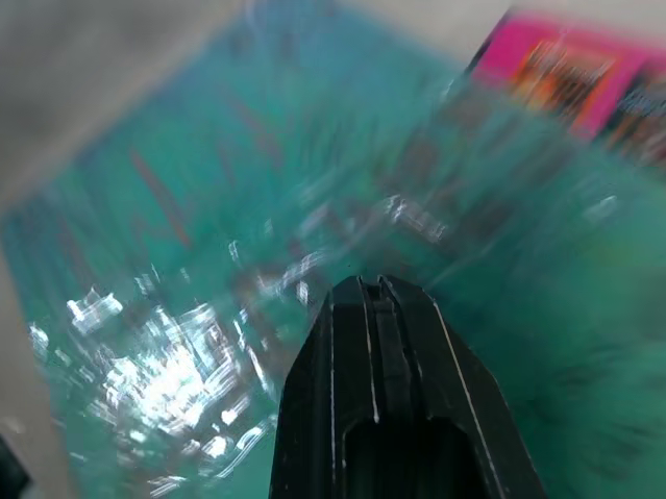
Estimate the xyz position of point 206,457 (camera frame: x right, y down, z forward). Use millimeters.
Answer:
(-32, 53, 103)

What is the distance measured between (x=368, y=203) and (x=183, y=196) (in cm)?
6.3

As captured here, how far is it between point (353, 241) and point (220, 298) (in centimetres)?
4.2

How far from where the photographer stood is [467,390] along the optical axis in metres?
0.062

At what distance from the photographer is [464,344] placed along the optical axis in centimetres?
7.0

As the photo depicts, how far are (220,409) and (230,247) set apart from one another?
0.046 metres

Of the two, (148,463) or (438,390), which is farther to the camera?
(148,463)

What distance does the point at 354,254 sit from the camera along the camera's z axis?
0.383ft

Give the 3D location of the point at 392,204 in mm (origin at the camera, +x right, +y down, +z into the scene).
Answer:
(17, -13, 121)

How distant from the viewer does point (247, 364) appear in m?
0.110

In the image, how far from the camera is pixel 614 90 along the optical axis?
0.163m

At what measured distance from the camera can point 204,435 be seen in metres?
0.105

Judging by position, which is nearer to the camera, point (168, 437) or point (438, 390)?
point (438, 390)

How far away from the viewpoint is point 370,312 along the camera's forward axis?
7.6 centimetres

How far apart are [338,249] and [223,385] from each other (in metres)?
0.048

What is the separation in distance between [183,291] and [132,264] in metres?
0.022

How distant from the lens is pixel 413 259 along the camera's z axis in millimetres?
112

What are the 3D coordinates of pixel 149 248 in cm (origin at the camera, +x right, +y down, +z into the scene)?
(-5.9, 0.0, 13.1)

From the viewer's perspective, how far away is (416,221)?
117 mm

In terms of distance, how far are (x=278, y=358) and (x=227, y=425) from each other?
21 millimetres

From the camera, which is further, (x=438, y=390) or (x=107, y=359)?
(x=107, y=359)
